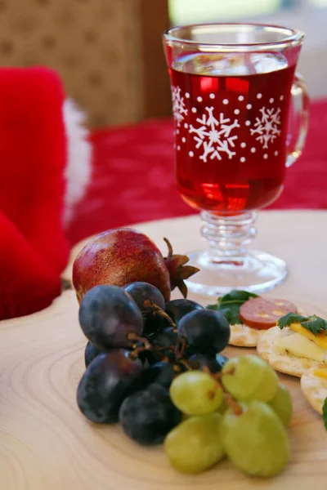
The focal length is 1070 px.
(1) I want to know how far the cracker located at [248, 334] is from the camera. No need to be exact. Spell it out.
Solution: fifty-two centimetres
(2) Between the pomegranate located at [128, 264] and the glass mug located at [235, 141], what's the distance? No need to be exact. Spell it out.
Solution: ten centimetres
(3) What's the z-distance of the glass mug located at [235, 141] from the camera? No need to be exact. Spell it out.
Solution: fifty-six centimetres
